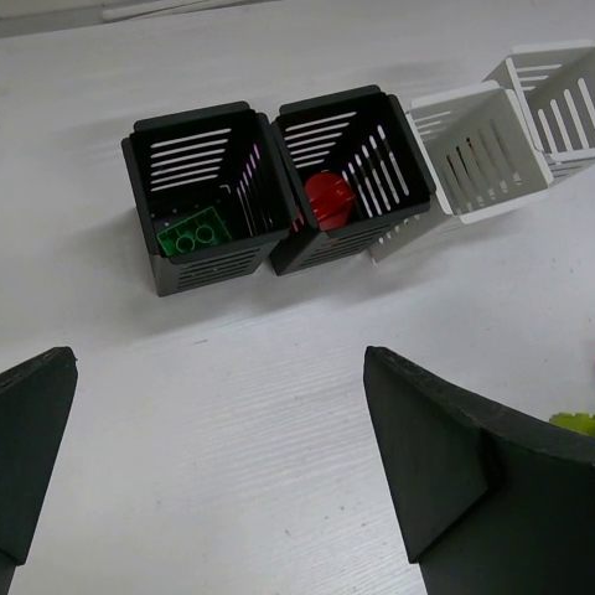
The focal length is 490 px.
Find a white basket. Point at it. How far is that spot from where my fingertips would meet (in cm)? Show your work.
Where the fingertips would meet: pixel (216, 357), depth: about 14.9 cm
White basket: pixel (560, 81), depth: about 36.6 cm
Forward = object depth - fingertip depth = 36.6 - 14.9 = 21.7 cm
Right of the fingertips: about 25.4 cm
Down from the fingertips: about -18.6 cm
Distance = sqrt(forward^2 + right^2 + down^2) = sqrt(21.7^2 + 25.4^2 + (-18.6)^2) = 38.2 cm
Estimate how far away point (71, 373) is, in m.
0.152
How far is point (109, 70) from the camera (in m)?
0.388
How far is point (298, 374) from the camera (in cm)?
36.5
